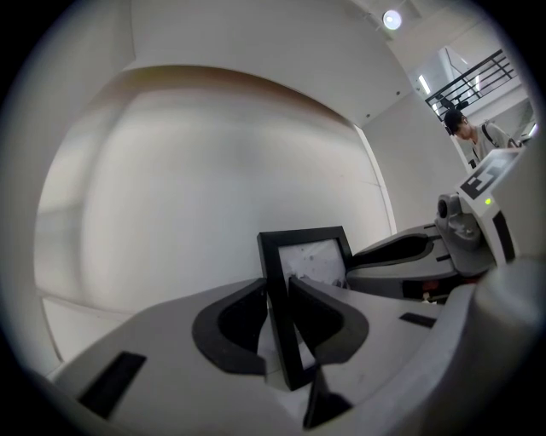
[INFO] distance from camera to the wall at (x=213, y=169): 17.6 centimeters.
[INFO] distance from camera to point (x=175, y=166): 15.6 centimeters.
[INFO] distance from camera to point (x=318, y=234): 14.6 centimeters.
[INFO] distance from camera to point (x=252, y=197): 18.8 centimeters.
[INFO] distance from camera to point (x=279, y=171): 21.7 centimeters.
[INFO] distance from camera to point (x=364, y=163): 34.2 centimeters.
